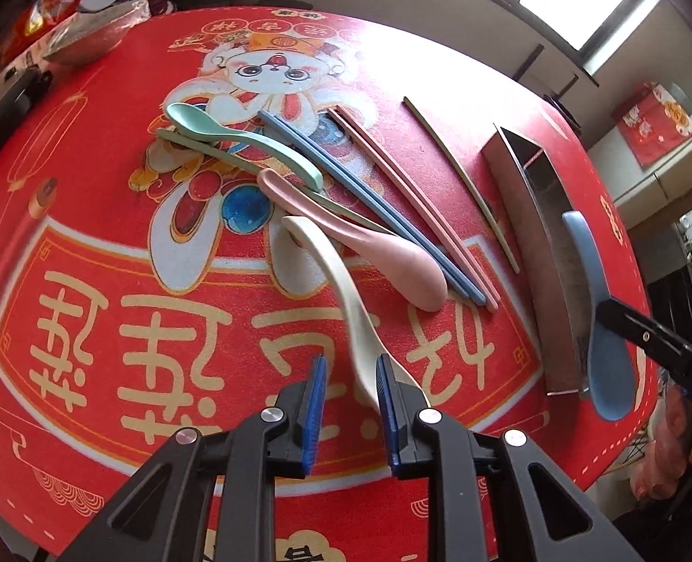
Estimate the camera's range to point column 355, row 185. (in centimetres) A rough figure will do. Somewhere near 20 centimetres.
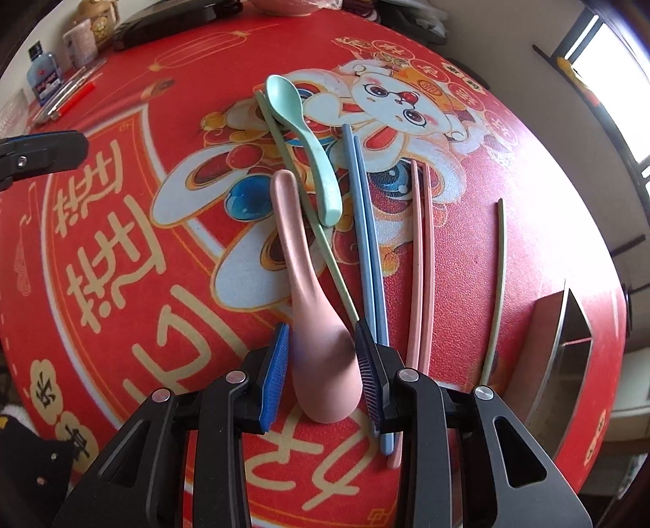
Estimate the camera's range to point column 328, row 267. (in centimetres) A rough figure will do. Somewhere near 14 centimetres.
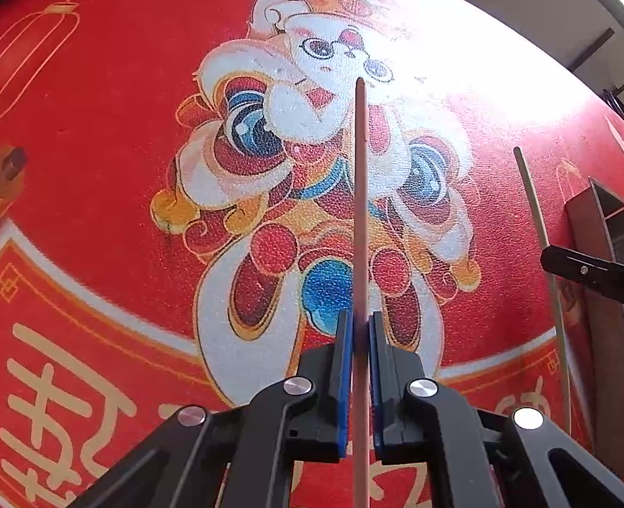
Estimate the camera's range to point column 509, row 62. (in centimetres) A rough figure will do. Somewhere near 35 centimetres.
